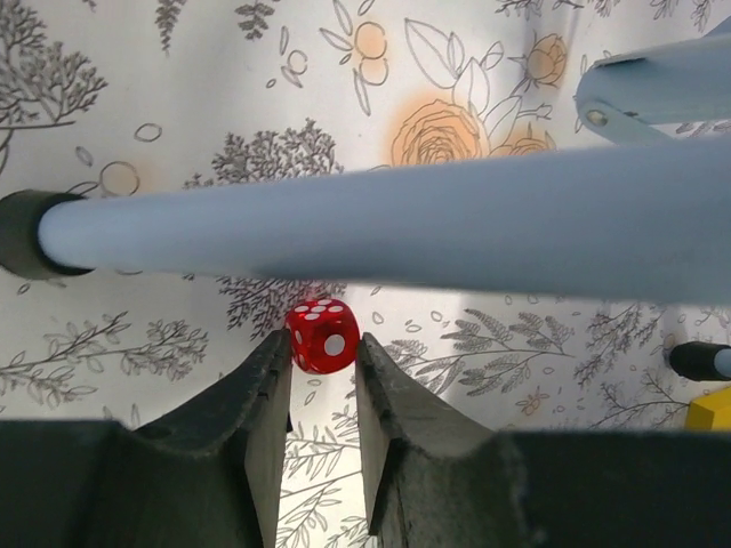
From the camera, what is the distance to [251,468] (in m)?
0.070

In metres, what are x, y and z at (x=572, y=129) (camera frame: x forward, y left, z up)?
(0.193, -0.078, 0.055)

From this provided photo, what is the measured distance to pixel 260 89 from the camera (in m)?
0.131

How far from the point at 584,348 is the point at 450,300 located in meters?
0.084

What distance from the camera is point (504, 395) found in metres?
0.207

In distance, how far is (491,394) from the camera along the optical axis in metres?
0.203

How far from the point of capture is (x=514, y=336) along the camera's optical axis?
0.664 feet

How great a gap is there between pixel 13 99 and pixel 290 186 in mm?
86

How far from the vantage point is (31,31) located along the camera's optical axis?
0.340 feet

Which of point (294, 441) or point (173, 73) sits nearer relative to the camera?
point (173, 73)

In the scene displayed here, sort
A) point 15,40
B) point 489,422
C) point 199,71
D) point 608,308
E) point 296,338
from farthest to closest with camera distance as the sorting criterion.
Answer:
point 608,308, point 489,422, point 296,338, point 199,71, point 15,40

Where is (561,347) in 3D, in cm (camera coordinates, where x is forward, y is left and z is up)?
(21.9, -8.4, -3.2)

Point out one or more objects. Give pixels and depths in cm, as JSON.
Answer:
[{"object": "yellow brick", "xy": [728, 408], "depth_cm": 28.2}, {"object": "red die", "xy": [322, 336], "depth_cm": 14.2}]

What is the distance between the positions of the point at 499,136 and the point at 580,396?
131mm

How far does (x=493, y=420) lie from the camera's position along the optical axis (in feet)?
0.681

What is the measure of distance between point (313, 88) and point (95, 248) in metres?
0.080

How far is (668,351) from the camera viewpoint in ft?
0.861

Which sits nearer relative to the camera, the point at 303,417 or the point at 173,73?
the point at 173,73
